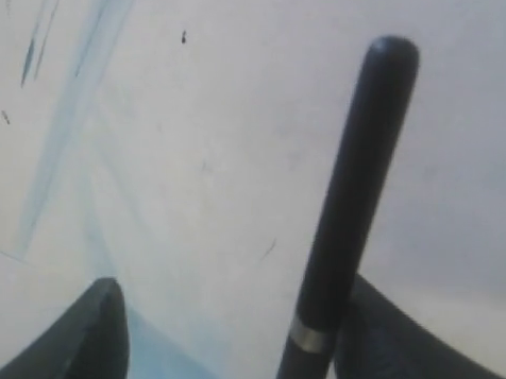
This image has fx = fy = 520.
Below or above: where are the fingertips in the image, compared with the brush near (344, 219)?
Below.
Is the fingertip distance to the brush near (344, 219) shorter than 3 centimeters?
No.
